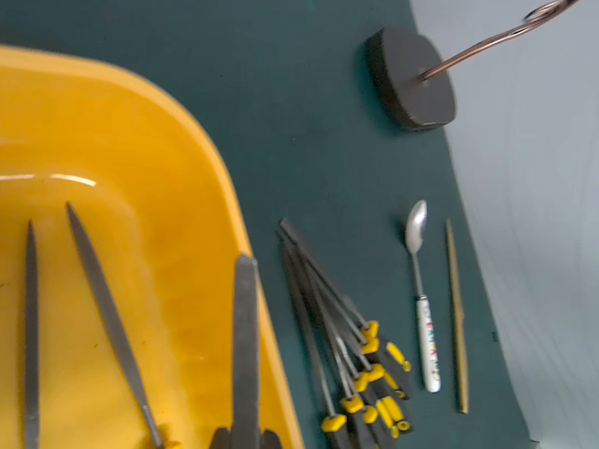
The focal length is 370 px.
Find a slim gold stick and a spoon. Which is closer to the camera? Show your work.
Slim gold stick: at (453, 265), depth ≈ 45.5 cm
Spoon: at (416, 217), depth ≈ 38.5 cm
Compare the depths: 38.5 < 45.5
Closer: spoon
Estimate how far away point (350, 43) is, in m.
0.40
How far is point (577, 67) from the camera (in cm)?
46.9
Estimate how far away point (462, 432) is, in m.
0.39
